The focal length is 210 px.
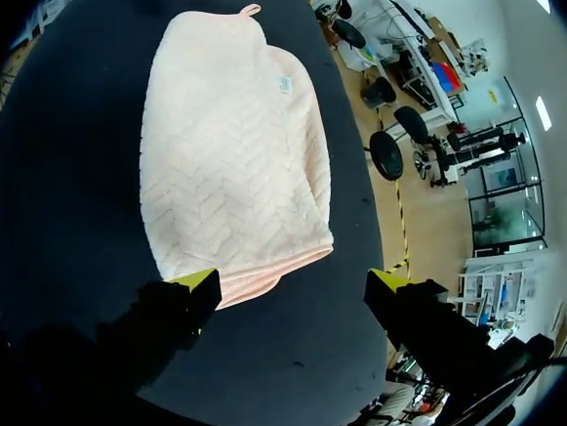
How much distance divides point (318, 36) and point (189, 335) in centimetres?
53.0

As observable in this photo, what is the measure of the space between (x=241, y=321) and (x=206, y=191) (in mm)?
146

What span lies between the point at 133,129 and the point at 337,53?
6.781 ft

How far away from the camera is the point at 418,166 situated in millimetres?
1953

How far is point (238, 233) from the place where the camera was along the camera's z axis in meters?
0.183

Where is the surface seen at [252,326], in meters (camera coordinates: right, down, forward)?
(-0.037, 0.131, 0.210)

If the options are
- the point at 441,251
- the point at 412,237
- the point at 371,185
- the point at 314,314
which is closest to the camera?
the point at 314,314

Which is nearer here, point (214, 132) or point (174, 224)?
point (174, 224)

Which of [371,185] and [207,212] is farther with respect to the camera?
[371,185]

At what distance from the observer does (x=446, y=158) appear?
5.828ft

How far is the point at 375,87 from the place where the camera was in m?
1.446

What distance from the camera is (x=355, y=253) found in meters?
0.294

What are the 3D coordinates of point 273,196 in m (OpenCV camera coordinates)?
(-0.010, -0.017, 0.211)

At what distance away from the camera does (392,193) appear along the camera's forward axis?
5.251ft

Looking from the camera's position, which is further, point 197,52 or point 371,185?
point 371,185

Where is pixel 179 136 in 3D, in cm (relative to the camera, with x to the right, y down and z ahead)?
(-10.1, -7.1, 16.9)

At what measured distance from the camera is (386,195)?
5.075 feet

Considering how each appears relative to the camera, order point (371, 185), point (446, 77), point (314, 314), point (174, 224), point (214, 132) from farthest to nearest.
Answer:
point (446, 77) > point (371, 185) > point (314, 314) > point (214, 132) > point (174, 224)

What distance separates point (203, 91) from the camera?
0.185 m

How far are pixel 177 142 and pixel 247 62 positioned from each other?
0.153 meters

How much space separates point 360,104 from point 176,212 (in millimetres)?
1837

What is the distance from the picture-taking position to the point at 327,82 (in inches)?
12.41

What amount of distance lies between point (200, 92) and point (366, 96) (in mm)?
1831
